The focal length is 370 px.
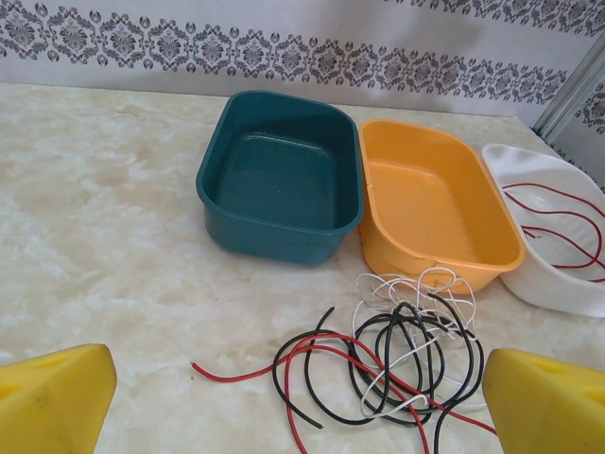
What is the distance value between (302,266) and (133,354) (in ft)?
0.576

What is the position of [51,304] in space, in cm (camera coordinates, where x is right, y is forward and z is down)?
(-20.3, 30.5, 6.1)

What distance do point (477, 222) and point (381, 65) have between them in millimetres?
322

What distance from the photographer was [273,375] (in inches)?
11.69

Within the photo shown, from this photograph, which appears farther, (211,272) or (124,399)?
(211,272)

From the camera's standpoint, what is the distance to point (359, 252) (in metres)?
0.415

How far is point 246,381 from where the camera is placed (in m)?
0.294

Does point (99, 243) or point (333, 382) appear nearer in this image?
point (333, 382)

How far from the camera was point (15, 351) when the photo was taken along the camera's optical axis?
27.5 centimetres

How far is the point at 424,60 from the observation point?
0.626 m

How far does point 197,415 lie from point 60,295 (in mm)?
156

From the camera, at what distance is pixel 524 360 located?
82mm

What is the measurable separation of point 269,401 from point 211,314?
9.0cm

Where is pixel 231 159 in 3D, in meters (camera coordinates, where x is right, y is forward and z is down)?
(-0.083, 0.473, -0.090)

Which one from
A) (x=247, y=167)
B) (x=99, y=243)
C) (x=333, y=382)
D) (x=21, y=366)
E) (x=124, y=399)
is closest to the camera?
(x=21, y=366)

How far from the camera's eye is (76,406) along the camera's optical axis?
80 mm

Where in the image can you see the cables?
(406, 355)

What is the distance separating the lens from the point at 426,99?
0.685 meters
